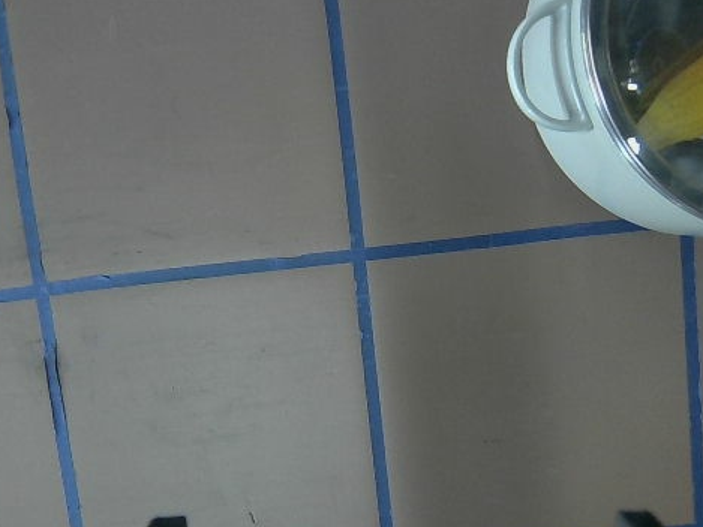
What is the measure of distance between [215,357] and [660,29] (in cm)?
38.6

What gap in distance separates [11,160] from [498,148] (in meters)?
0.357

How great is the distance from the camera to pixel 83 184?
510 millimetres

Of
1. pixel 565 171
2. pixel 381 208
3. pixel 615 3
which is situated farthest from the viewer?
pixel 381 208

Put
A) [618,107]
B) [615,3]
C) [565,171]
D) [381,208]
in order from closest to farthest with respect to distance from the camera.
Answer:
[618,107] → [615,3] → [565,171] → [381,208]

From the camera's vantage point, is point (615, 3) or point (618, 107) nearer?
point (618, 107)

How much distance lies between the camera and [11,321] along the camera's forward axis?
0.520 m

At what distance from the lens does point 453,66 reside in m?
0.501

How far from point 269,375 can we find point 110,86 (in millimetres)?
242

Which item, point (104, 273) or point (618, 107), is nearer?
point (618, 107)

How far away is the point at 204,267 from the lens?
0.515 meters

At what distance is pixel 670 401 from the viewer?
0.521 meters

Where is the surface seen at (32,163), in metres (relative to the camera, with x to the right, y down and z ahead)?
(-0.235, -0.073, 0.509)

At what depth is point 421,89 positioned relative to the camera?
1.649ft

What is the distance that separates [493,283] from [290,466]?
208 mm

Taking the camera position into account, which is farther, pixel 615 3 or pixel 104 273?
pixel 104 273

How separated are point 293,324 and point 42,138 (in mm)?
229

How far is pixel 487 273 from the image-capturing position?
51.4cm

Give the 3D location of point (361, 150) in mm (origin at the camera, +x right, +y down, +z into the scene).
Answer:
(8, -82, 507)

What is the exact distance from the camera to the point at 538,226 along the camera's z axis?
0.511 metres

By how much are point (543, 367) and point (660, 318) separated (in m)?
0.093

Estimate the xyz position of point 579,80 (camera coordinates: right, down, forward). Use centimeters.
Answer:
(12.3, -9.9, 37.8)

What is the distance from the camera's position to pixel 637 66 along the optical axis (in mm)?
464
